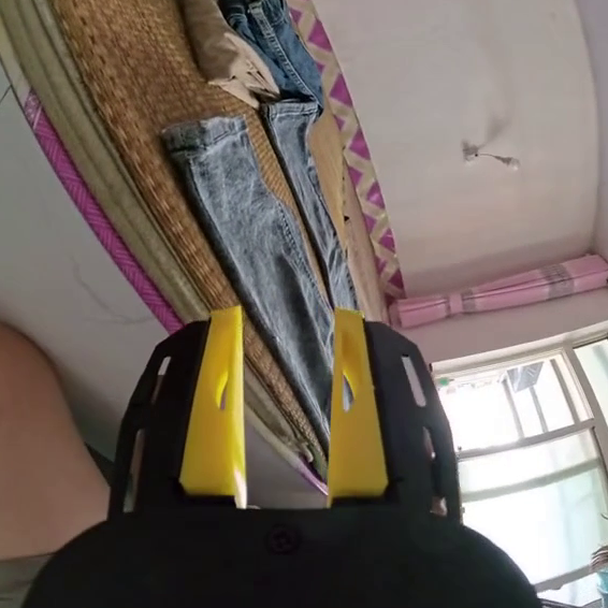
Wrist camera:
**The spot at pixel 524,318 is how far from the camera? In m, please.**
Roughly 2.64m

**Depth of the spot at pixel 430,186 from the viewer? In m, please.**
Roughly 2.46m

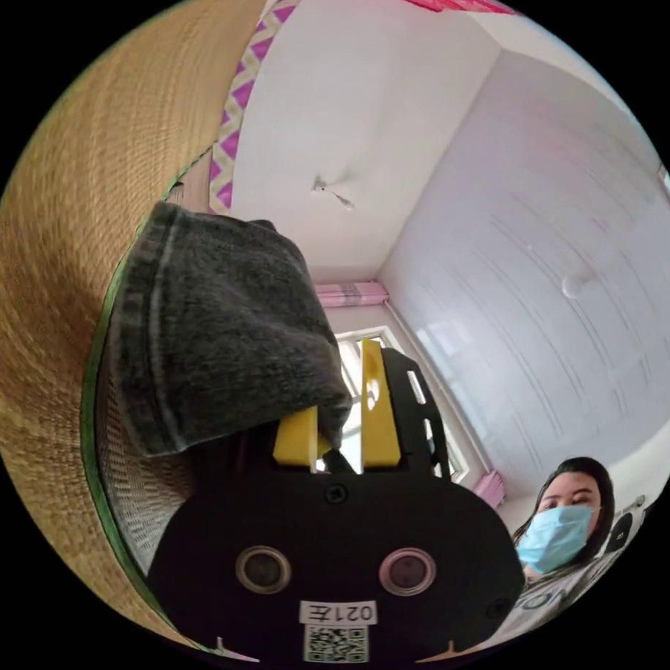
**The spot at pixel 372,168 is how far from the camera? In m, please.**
Roughly 1.76m

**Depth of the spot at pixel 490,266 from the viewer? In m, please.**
Roughly 1.68m

